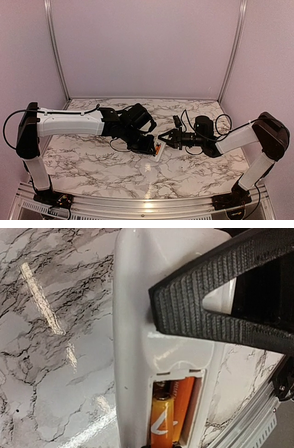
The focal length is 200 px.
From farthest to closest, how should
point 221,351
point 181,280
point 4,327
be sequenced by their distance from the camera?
point 4,327 → point 221,351 → point 181,280

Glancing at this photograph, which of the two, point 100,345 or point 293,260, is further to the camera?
point 100,345

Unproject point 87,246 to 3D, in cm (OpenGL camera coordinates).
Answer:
(-6.3, 9.7, -19.2)

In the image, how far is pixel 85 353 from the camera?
0.190 meters

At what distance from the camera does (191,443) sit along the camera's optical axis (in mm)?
98

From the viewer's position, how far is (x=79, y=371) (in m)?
0.186

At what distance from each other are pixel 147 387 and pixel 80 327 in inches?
5.23

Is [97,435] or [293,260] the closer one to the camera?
[293,260]

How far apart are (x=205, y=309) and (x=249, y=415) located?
315mm

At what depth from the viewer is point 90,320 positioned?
0.633ft

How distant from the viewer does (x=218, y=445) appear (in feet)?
0.860

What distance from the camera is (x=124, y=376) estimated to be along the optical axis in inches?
3.05

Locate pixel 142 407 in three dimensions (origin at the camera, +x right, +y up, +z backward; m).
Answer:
(-0.002, -0.029, -0.080)

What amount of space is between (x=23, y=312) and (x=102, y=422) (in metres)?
0.136

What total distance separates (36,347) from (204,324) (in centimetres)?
16.4

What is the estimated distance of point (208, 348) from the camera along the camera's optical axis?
76 millimetres

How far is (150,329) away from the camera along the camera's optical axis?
0.068 metres

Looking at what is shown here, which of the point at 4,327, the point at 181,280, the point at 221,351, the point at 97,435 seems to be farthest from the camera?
the point at 97,435

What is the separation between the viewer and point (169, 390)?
0.277 ft

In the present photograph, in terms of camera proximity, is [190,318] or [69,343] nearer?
[190,318]

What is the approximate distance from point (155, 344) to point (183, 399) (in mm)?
31

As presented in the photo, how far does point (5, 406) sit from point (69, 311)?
11.4 cm

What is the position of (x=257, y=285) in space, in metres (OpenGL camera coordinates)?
(0.054, 0.027, -0.087)
